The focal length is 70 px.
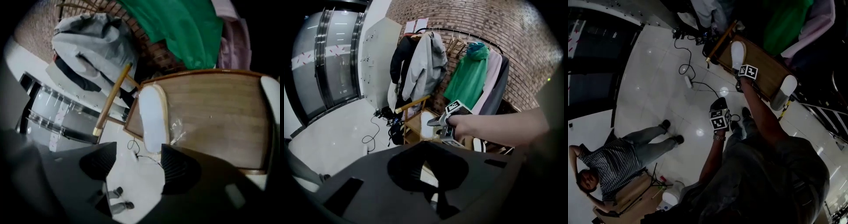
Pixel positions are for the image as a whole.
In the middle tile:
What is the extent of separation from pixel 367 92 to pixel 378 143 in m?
1.21

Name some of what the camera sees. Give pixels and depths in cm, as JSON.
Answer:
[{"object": "green garment", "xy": [470, 80], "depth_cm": 39.5}, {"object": "grey jacket", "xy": [424, 65], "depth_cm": 45.3}]

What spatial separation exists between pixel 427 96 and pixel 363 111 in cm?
153.3

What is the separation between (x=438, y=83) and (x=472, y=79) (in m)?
0.51

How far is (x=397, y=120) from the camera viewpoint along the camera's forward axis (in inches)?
43.99

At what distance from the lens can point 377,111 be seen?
3.940ft

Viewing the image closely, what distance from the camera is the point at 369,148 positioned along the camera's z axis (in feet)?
2.33

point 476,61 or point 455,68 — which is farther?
point 455,68

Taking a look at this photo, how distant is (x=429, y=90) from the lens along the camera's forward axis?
2.527 ft

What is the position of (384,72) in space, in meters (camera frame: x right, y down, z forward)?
(-0.710, -0.677, 0.972)

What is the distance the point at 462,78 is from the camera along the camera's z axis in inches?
24.25

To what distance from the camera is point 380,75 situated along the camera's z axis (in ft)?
3.11

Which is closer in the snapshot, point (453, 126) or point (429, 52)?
point (453, 126)

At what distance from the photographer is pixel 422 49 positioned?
0.41 m

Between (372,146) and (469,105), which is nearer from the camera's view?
(469,105)

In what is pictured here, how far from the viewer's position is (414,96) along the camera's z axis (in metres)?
0.64

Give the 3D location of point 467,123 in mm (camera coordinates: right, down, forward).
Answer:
(110, 33, 150)

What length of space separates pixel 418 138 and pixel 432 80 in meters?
0.61
